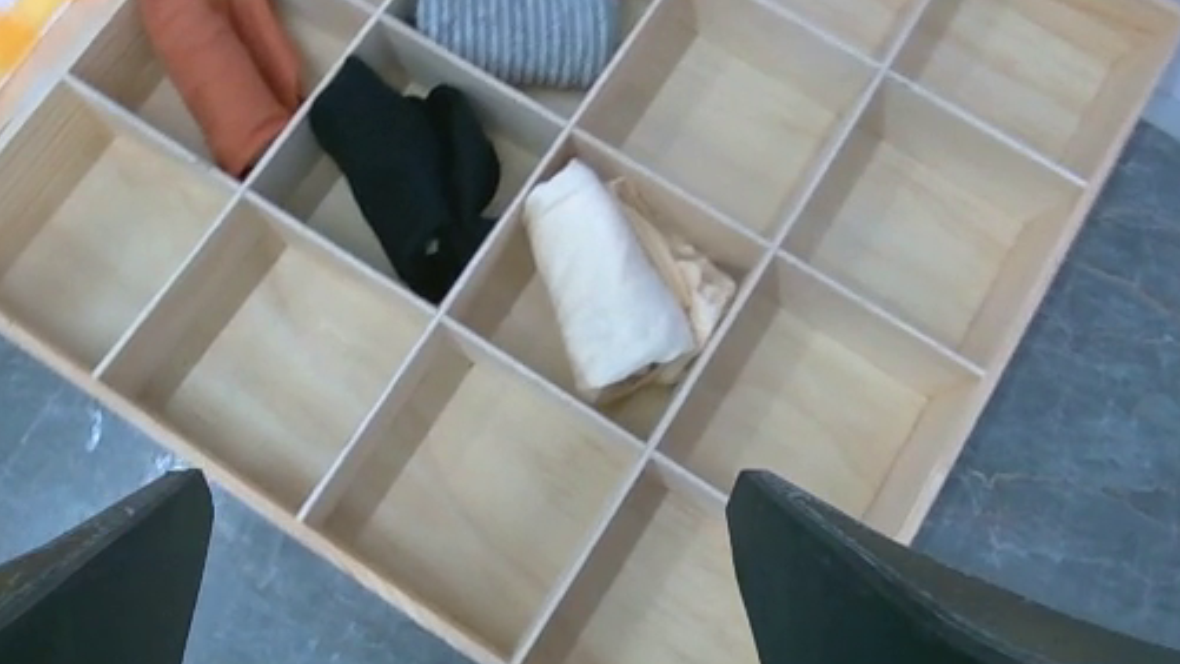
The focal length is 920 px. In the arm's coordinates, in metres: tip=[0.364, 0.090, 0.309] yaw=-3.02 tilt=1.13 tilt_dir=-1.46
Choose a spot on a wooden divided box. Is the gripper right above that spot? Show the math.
Wooden divided box: at (874, 88)
Going straight down, the gripper lands at: (467, 578)
Error right in the picture ≈ 0.197 m
Error up in the picture ≈ 0.225 m
Picture right, in the arm's axes = (cos(yaw), sin(yaw)) = (cos(-3.02), sin(-3.02)) = (-0.993, -0.121)
Picture up, in the arm's axes = (-sin(yaw), cos(yaw)) = (0.121, -0.993)
Move = error right × picture right + error up × picture up = 0.197 × (-0.993, -0.121) + 0.225 × (0.121, -0.993) = (-0.168, -0.247) m
Target = tip + move = (0.364, 0.090) + (-0.168, -0.247) = (0.196, -0.157) m
Length of the move = √((-0.168)² + (-0.247)²) = 0.299 m
Lined up (within 0.02 m)? 0.299 ≥ 0.02, so no
